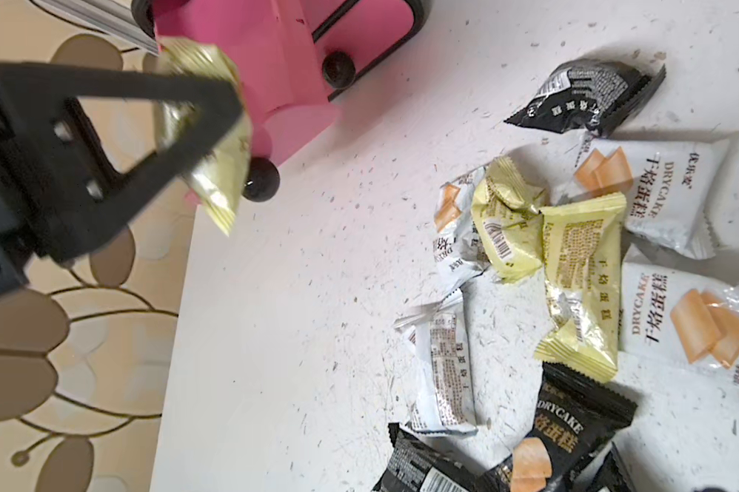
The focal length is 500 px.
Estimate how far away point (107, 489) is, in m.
0.666
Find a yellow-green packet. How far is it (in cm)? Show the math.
Position in the image: (506, 202)
Edges: (506, 282), (508, 157)
Size in pixels = sqrt((508 - 506)^2 + (282 - 157)^2) = 125 px
Actual size ≈ 7.4 cm
Depth = focal length * actual size / size in pixels = 500 * 7.4 / 125 = 29.6 cm
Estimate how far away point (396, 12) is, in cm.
41.4
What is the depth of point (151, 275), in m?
0.752
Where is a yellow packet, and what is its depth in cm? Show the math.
Position in the image: (580, 226)
Edges: (545, 283), (621, 287)
Size in pixels = sqrt((621 - 545)^2 + (287 - 283)^2) = 76 px
Actual size ≈ 3.7 cm
Depth = focal length * actual size / size in pixels = 500 * 3.7 / 76 = 24.3 cm
